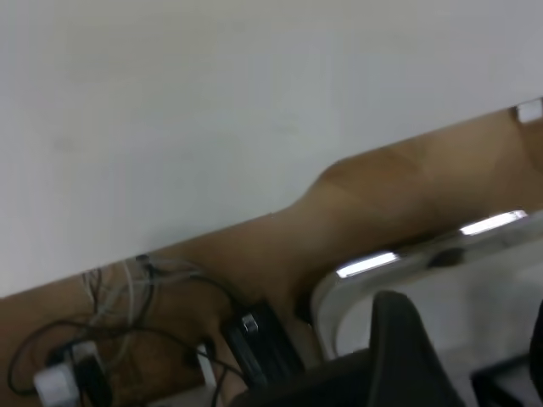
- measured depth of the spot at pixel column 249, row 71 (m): 0.430
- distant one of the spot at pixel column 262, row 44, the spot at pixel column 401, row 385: spot at pixel column 262, row 44
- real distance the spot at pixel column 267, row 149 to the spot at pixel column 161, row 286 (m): 0.150
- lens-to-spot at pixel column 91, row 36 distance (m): 0.421
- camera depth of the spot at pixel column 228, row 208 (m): 0.430
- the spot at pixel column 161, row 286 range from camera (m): 0.451
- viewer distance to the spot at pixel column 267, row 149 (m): 0.432
